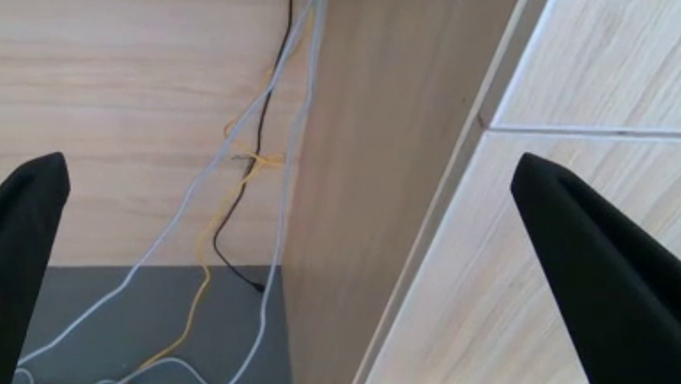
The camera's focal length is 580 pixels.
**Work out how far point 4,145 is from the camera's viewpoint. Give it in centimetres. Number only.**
94.3

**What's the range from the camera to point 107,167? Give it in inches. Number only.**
39.6

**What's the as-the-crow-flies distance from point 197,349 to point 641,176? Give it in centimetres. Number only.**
88.3

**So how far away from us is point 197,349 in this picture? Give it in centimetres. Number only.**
110.5

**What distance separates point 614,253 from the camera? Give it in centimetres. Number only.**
10.1

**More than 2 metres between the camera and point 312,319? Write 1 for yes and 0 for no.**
0

